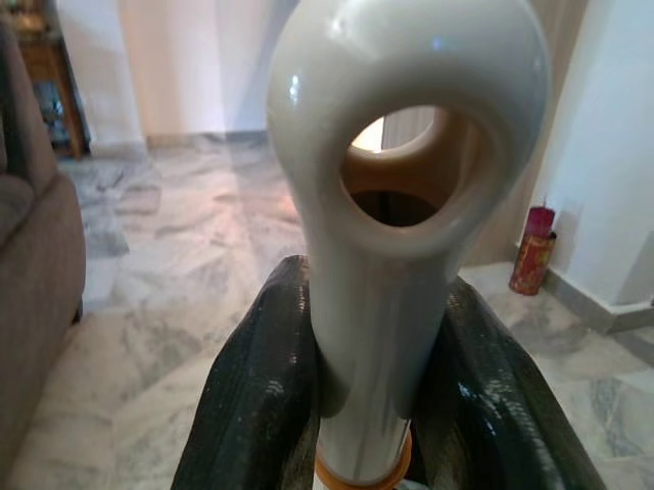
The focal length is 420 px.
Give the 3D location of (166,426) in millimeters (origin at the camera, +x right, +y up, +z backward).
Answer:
(-377, -416, -938)

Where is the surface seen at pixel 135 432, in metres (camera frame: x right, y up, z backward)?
(-0.439, -0.423, -0.922)

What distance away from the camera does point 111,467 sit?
2.809 feet

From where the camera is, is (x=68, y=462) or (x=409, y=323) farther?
(x=68, y=462)

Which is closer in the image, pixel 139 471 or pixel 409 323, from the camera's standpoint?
pixel 409 323

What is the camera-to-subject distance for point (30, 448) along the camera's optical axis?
0.881m

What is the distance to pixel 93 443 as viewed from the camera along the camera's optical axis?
0.897 m

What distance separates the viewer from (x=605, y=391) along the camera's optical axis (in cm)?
107.2

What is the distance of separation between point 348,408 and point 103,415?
1093 mm

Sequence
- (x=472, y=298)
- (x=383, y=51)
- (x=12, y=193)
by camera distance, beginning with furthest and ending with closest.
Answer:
1. (x=12, y=193)
2. (x=472, y=298)
3. (x=383, y=51)

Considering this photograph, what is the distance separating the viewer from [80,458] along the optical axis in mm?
867

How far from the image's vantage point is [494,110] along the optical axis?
0.205 ft

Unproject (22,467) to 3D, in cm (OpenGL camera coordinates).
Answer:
(-63.1, -45.9, -84.8)

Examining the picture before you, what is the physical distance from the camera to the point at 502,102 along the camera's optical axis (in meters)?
0.062

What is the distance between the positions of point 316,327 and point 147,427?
3.431ft

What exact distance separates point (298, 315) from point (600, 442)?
1.159 metres

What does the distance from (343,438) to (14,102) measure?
111.8cm

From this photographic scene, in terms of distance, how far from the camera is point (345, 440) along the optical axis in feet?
0.266

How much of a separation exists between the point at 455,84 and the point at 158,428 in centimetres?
106.3

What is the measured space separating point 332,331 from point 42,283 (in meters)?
1.025

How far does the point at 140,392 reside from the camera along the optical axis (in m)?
1.016

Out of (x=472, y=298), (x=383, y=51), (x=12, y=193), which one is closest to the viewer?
(x=383, y=51)

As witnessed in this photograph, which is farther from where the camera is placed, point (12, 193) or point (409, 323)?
point (12, 193)
